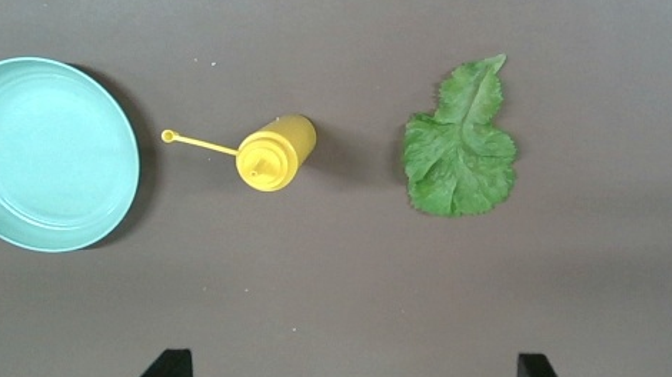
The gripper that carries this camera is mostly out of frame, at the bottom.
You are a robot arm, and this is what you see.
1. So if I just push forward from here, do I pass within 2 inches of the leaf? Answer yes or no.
no
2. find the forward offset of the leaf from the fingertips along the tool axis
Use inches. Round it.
16 inches
